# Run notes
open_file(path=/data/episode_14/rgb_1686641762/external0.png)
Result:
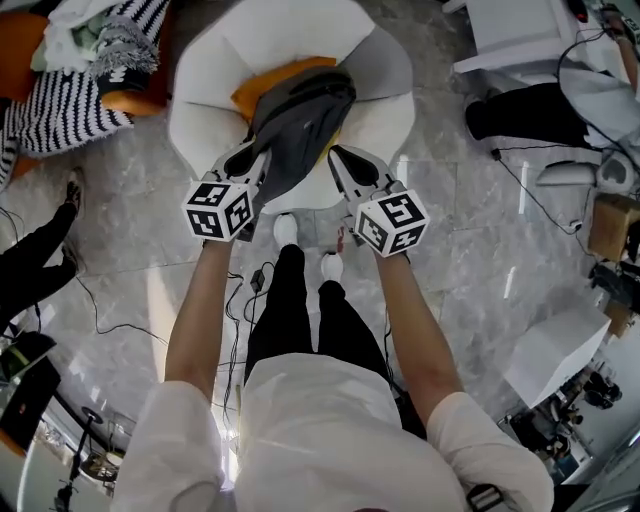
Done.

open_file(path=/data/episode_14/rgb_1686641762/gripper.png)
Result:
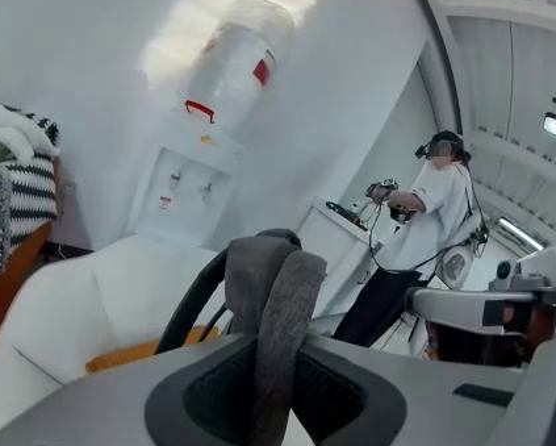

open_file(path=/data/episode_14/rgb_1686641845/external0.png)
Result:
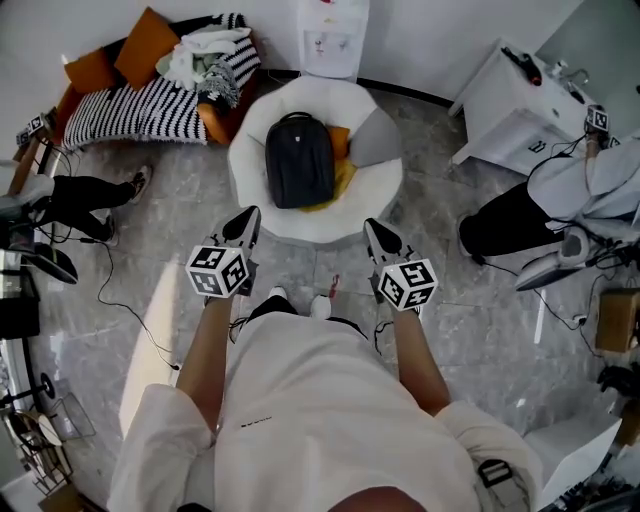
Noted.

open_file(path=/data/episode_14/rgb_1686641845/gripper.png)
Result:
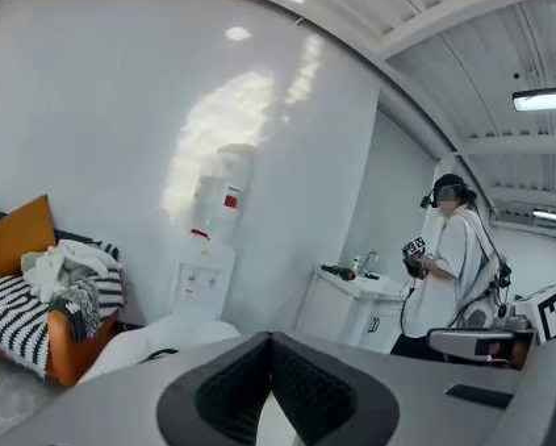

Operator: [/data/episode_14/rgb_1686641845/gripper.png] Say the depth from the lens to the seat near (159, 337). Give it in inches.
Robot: The seat near (159, 337) has a depth from the camera of 27.3 in.
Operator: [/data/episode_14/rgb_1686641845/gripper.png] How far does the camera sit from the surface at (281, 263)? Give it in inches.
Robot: The surface at (281, 263) appears at a camera distance of 56.7 in.
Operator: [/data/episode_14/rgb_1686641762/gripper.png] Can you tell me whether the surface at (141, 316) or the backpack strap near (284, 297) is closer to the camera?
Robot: Depth-wise, of the surface at (141, 316) and the backpack strap near (284, 297), the nearer is the backpack strap near (284, 297).
